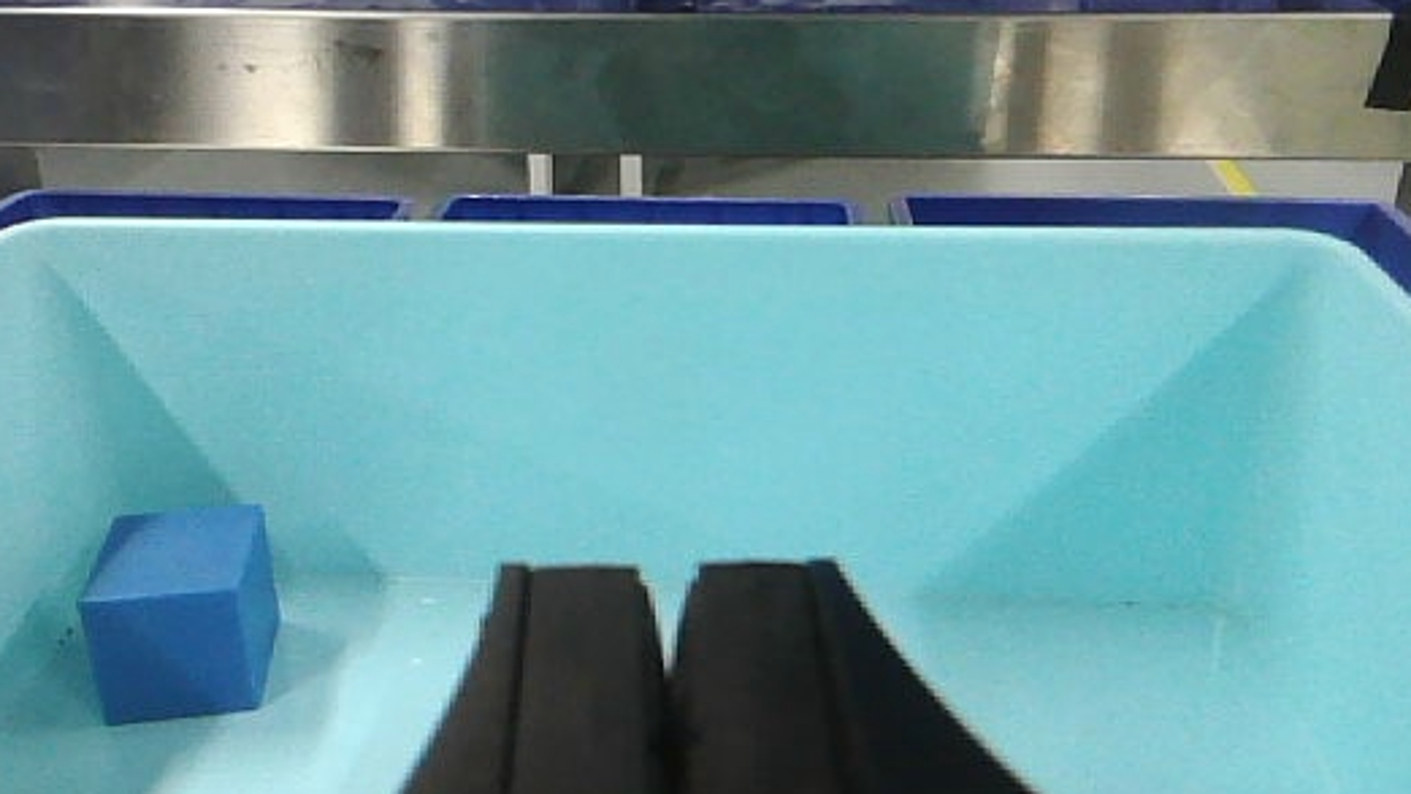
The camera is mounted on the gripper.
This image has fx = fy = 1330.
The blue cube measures five centimetres across.
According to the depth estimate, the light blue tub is thirty-three centimetres from the camera.
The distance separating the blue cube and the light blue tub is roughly twelve centimetres.
